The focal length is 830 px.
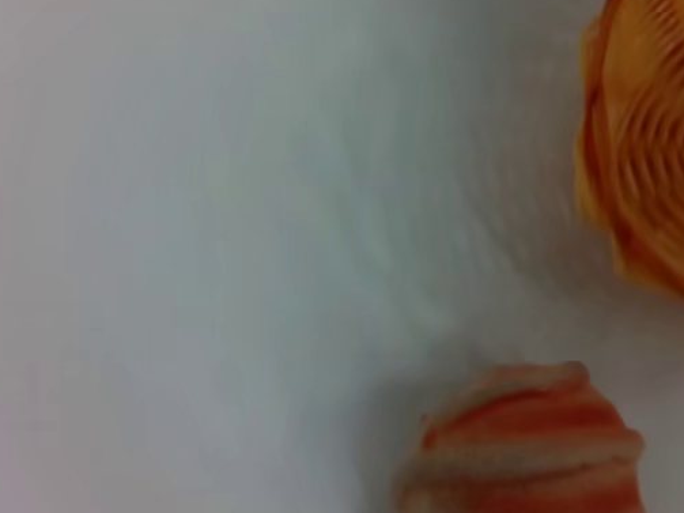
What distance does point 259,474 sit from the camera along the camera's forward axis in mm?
205

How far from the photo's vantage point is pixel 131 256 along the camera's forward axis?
210mm

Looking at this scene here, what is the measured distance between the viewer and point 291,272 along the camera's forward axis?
0.216 meters

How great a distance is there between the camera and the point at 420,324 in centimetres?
21.9

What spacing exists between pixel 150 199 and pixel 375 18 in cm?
8.1

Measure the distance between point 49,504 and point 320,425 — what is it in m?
0.066

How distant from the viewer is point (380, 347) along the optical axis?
21.6 cm

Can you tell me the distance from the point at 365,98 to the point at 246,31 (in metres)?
0.037

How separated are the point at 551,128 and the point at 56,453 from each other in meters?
0.156

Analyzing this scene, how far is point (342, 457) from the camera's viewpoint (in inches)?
8.24

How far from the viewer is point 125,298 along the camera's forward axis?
0.208 m

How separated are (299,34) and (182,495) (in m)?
0.125

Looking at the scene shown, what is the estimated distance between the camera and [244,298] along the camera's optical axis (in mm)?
213

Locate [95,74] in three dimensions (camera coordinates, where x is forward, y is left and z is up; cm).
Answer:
(21.7, 6.4, 4.8)

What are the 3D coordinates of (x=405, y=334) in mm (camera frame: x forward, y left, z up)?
(218, -17, -20)

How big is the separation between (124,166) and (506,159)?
0.103 metres

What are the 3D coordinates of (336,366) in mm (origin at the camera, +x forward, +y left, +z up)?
(214, 1, -28)

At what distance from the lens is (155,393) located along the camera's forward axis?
0.672 ft
